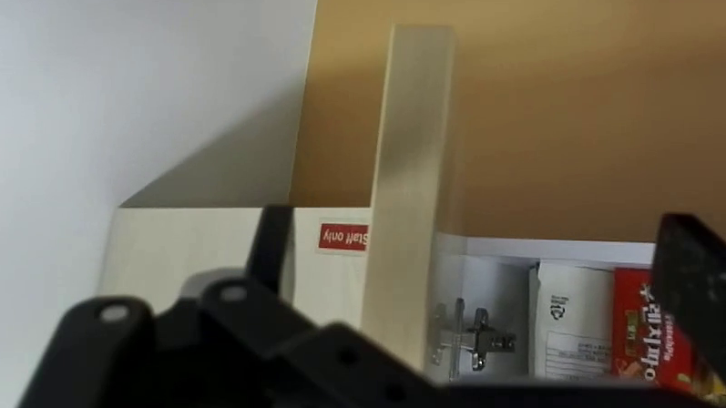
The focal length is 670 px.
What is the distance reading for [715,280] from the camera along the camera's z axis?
5.39 inches

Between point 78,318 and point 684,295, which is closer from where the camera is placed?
point 78,318

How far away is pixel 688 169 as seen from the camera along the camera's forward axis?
0.741 metres

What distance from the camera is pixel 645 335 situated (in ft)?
1.661

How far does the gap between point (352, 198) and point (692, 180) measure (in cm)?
50.8

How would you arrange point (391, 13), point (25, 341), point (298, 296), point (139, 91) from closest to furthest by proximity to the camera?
point (298, 296)
point (25, 341)
point (139, 91)
point (391, 13)

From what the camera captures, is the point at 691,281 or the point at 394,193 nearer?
the point at 691,281

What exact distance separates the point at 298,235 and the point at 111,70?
17.31 inches

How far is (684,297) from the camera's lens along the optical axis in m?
0.150

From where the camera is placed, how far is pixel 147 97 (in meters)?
0.959

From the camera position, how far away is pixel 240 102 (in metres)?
1.092

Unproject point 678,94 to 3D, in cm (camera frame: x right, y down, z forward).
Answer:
(35.9, -12.6, 76.2)

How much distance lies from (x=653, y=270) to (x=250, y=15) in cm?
103.1

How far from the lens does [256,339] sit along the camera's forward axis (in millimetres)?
104

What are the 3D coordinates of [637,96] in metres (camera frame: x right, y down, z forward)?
(0.325, -0.129, 0.792)

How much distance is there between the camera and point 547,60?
882 millimetres

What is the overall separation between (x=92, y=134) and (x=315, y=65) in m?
0.445

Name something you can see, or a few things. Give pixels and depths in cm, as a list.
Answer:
- red box (642, 332): 50.9 cm
